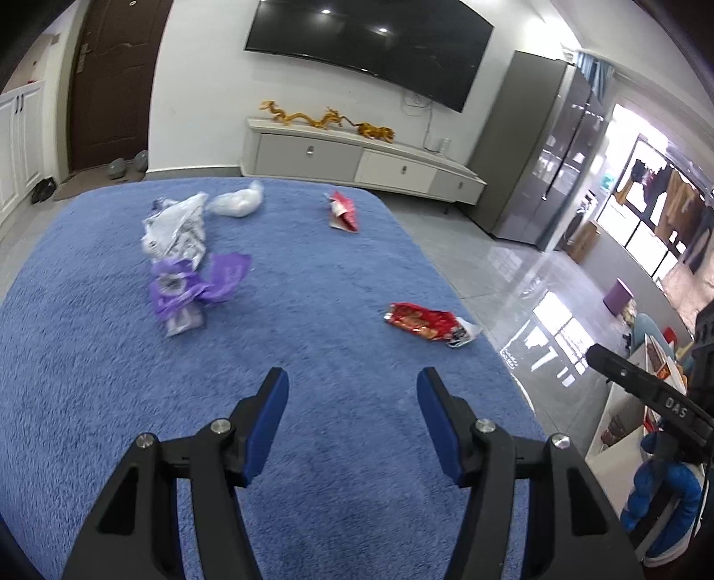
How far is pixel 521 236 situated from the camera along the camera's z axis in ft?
7.083

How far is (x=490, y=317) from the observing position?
1.188 m

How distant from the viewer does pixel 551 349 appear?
3.851 feet

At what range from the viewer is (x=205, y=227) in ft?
0.960

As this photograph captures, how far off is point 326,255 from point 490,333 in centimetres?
102.7

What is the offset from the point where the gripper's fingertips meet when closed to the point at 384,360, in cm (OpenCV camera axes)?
(2.7, 1.7, 10.0)

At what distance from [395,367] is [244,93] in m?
1.606

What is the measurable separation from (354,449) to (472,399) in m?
0.122

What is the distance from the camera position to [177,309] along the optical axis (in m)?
0.173

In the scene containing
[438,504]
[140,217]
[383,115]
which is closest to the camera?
[438,504]

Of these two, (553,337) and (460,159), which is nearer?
(553,337)

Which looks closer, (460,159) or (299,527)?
(299,527)

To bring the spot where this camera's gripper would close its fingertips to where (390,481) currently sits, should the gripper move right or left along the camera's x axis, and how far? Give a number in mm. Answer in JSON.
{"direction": "right", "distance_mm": 26}

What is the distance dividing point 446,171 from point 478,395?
6.171 feet

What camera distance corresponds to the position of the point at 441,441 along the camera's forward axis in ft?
0.266

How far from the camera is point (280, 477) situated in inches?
5.47

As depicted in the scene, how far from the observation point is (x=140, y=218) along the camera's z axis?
0.270 m

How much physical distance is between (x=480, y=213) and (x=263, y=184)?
2.131m

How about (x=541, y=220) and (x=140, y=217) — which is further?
(x=541, y=220)

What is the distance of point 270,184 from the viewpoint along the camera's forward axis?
41.4cm

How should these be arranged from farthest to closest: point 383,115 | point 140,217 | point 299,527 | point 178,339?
point 383,115
point 140,217
point 178,339
point 299,527

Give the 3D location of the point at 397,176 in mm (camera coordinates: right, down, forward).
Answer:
(286, -799, 1612)

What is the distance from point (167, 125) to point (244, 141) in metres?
0.498

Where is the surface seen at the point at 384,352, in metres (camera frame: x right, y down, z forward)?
(0.028, 0.045, 0.238)

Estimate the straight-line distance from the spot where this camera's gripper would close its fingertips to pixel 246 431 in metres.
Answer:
0.066

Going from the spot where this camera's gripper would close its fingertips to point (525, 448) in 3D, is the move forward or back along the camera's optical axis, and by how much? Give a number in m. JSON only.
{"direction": "back", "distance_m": 0.065}

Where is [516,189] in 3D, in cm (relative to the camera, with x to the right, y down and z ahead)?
(126.1, -85.8, 172.3)
